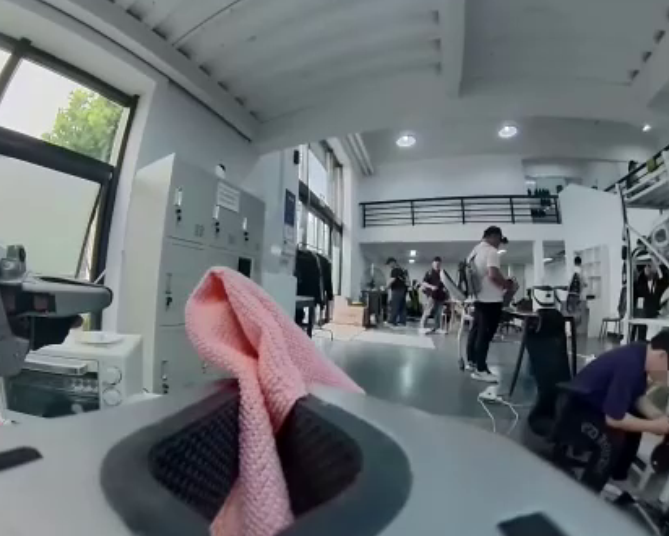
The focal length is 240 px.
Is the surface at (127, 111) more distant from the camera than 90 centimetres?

Yes.

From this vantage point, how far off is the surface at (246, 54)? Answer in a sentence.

In camera coordinates, the surface at (246, 54) has a depth of 137 centimetres.

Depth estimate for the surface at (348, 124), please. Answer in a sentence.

Seen from the camera, the surface at (348, 124) lies at a depth of 200 centimetres.

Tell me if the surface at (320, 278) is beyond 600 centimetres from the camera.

No.

